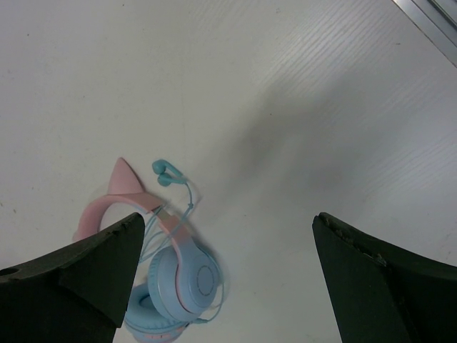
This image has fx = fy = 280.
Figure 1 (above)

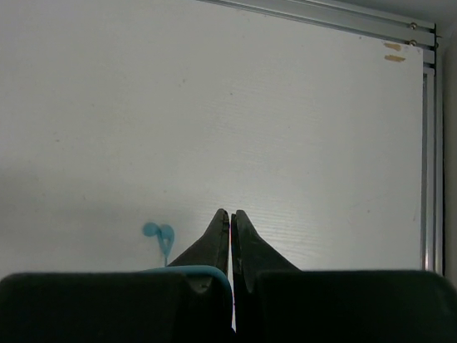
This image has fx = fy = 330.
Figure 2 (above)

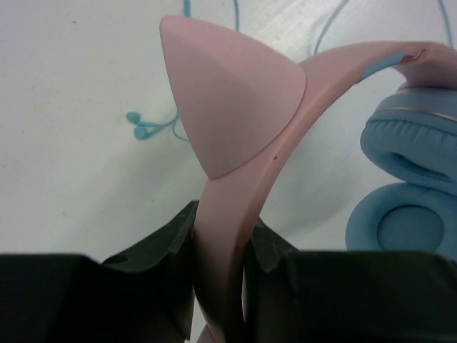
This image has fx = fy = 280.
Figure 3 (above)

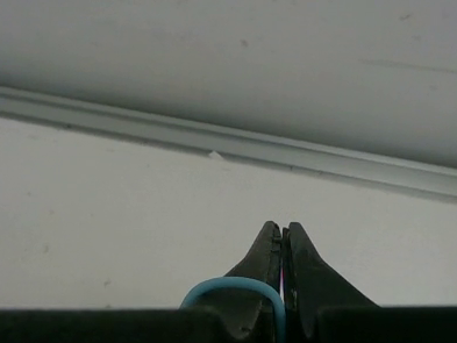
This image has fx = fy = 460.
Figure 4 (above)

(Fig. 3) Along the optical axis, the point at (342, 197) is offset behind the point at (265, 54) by 275 mm.
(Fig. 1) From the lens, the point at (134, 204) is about 327 mm away.
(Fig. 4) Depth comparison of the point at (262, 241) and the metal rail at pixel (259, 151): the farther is the metal rail at pixel (259, 151).
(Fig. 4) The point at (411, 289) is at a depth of 507 mm.
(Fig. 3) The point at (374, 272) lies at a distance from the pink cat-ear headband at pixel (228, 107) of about 62 mm.
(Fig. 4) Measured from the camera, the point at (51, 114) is 678 mm away.
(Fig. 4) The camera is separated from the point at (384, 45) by 451 mm.
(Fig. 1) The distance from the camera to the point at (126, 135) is 332 mm.
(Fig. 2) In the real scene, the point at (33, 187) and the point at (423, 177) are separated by 487 mm, point to point.
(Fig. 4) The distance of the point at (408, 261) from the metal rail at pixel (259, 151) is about 239 mm.
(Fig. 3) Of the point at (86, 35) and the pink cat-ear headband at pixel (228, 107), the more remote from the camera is the point at (86, 35).
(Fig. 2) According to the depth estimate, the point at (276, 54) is 429 mm from the camera.
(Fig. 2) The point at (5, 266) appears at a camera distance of 348 mm.
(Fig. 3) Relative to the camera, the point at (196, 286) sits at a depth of 110 mm.
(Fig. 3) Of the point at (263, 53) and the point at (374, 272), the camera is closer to the point at (374, 272).
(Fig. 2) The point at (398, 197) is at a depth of 419 mm.
